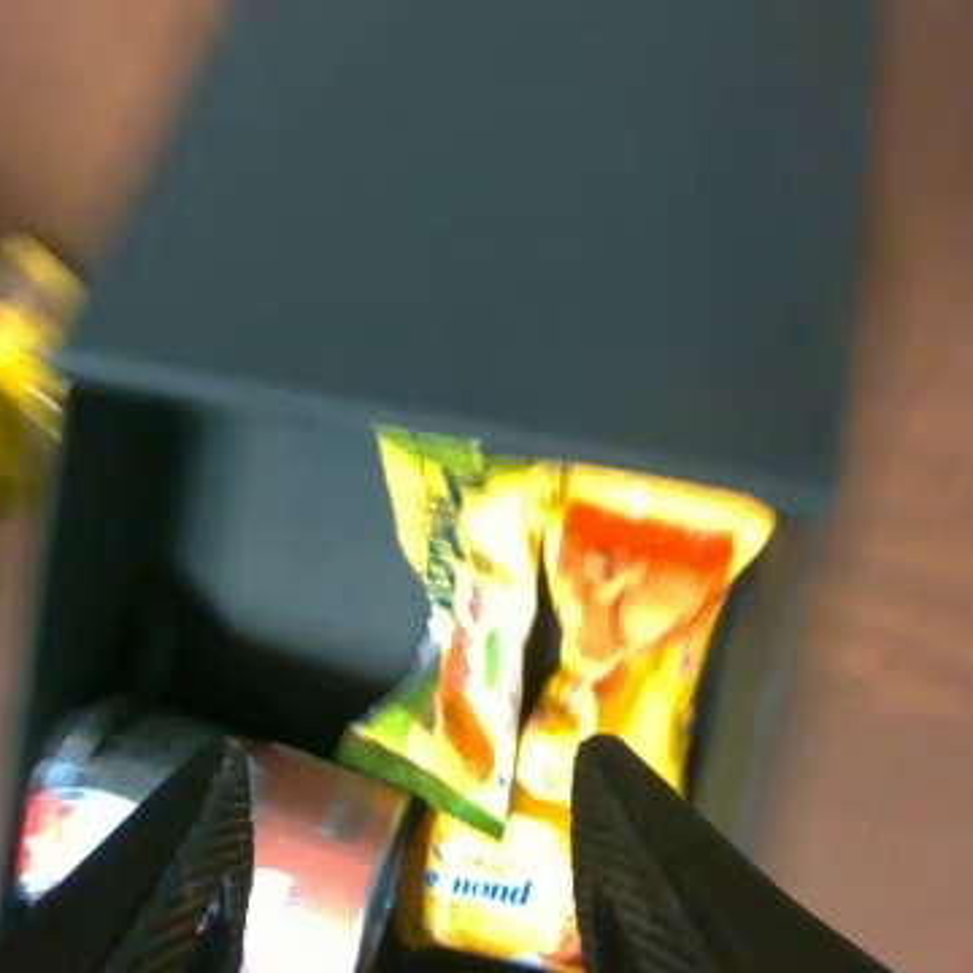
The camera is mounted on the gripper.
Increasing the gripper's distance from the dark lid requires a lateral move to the left.
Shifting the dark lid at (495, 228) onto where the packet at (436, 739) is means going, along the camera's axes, 2 centimeters left, 14 centimeters down and 2 centimeters forward.
